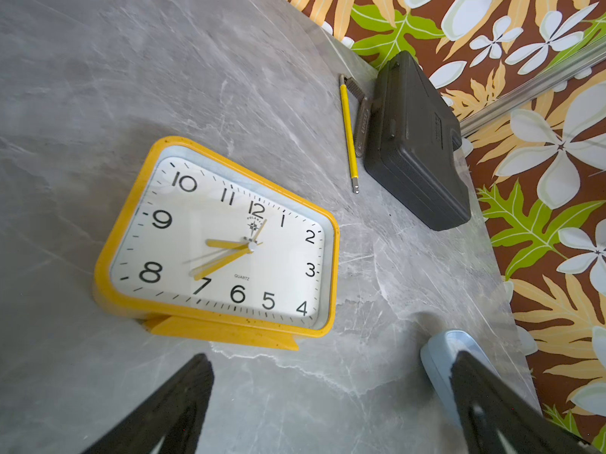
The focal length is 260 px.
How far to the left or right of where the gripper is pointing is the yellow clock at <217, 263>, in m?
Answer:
Left by 0.072 m
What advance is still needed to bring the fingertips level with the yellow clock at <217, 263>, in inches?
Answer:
2.8 in
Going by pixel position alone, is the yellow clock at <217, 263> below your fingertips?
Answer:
No
